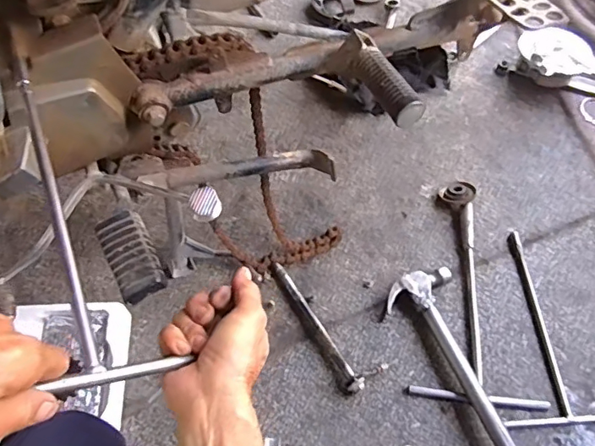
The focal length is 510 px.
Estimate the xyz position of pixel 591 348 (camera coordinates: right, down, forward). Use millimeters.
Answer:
(439, 188, 763)

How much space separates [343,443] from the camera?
2.308 feet

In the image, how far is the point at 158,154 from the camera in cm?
60.2

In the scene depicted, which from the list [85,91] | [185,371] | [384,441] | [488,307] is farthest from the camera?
[488,307]

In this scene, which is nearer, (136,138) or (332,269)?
(136,138)

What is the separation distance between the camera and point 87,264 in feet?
2.73

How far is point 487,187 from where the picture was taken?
895mm

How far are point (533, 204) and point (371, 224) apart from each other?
28.7 cm

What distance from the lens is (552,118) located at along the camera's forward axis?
973mm

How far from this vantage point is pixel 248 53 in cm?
53.4

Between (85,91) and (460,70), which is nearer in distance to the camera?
(85,91)

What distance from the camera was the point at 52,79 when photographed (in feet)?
1.50

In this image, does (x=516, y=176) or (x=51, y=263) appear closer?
(x=51, y=263)

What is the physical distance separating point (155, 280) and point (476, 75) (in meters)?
0.81

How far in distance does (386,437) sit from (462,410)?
115 millimetres

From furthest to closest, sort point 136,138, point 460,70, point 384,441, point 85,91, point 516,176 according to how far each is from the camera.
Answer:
point 460,70 > point 516,176 > point 384,441 > point 136,138 > point 85,91

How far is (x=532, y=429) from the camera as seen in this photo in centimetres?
70.7

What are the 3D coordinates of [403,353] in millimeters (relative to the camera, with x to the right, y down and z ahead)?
(157, 193, 755)

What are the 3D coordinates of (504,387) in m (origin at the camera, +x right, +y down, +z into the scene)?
(0.297, 0.236, 0.734)

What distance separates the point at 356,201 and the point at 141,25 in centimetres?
48.4

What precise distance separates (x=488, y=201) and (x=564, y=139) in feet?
0.71

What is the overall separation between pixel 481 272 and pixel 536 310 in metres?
0.10

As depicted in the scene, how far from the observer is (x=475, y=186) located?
89.4cm
